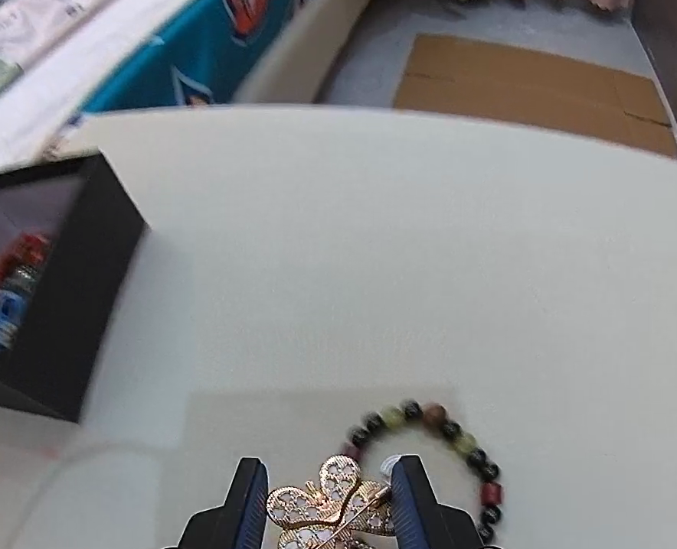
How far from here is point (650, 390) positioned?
16.0 cm

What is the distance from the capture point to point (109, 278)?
21.8 centimetres

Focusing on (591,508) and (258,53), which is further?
(258,53)

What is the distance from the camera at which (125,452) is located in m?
0.176

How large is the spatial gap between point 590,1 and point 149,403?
1.725m

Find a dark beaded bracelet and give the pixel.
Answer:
(461, 446)

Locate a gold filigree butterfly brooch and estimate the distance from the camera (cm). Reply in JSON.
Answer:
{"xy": [327, 527], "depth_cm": 11.8}

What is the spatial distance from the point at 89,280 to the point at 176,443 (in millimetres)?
89

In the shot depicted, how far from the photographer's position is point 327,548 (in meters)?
0.118

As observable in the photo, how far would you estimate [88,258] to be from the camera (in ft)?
0.658

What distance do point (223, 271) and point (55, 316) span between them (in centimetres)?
8.3

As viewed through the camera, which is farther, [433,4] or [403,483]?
[433,4]

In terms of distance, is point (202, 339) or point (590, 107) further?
point (590, 107)

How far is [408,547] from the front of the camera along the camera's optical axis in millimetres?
86

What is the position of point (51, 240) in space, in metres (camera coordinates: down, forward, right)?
(-0.019, 0.175, -0.121)

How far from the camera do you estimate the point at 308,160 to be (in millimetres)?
261

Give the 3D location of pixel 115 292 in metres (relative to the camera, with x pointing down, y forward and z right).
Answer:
(0.006, 0.223, -0.114)

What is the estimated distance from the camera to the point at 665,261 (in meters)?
0.194

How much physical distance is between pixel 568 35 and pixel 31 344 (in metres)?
1.525

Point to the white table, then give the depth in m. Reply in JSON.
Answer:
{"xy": [472, 255], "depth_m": 0.211}
